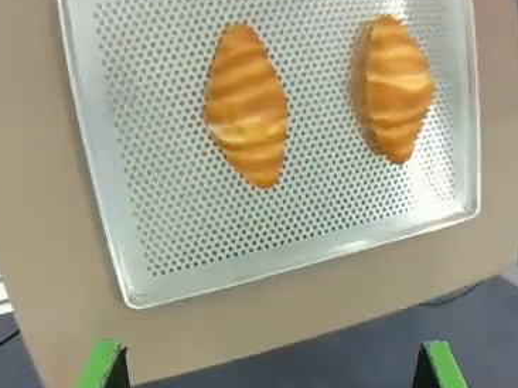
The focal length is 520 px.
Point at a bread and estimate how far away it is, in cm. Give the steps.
Position in the image: (245, 113)
Opposite edges: (240, 173), (254, 30)
Size in pixels = sqrt((254 - 240)^2 + (173 - 30)^2) = 144 px
Physical size: about 12.6 cm
Distance = focal length * physical size / size in pixels = 520 * 12.6 / 144 = 45.5 cm
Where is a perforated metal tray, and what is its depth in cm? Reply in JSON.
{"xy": [191, 231], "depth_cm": 48.7}
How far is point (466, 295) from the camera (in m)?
1.811
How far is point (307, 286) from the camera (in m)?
0.542
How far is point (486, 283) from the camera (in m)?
1.826
